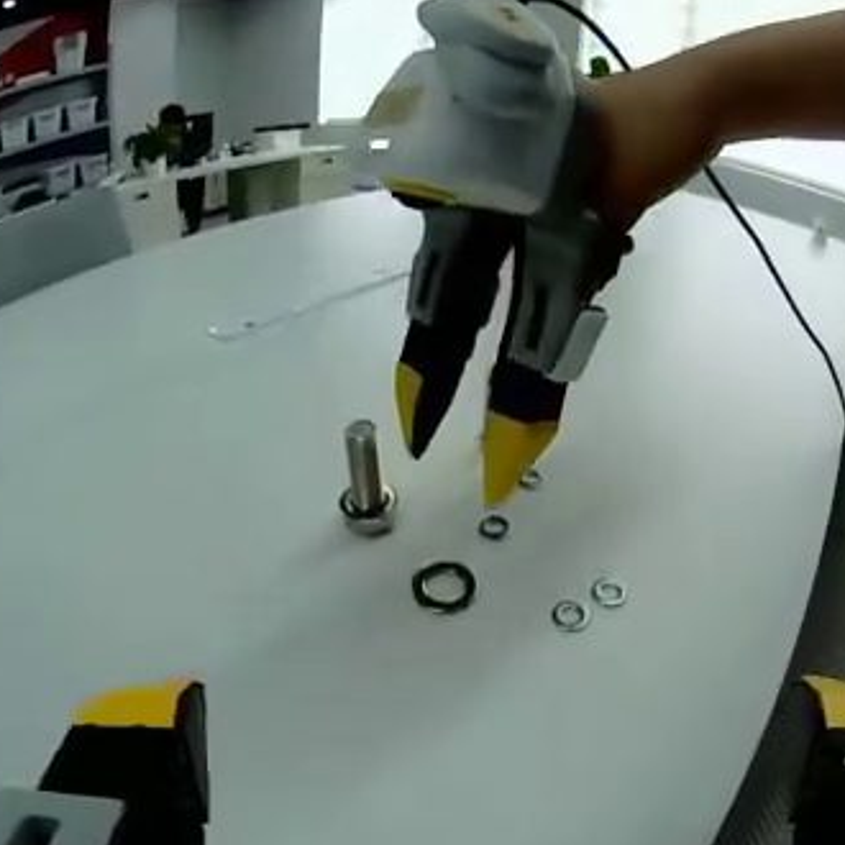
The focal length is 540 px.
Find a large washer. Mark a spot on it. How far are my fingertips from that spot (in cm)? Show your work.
Where the fingertips would meet: pixel (498, 709), depth: about 11.6 cm
Large washer: pixel (446, 582), depth: about 28.6 cm
Ahead = object depth - fingertip depth = 28.6 - 11.6 = 17.0 cm
Right of the fingertips: about -2.3 cm
Down from the fingertips: about 1.0 cm
Total distance = sqrt(ahead^2 + right^2 + down^2) = sqrt(17.0^2 + (-2.3)^2 + 1.0^2) = 17.2 cm
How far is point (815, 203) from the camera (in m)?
2.019
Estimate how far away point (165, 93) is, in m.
3.457
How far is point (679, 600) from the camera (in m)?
0.281
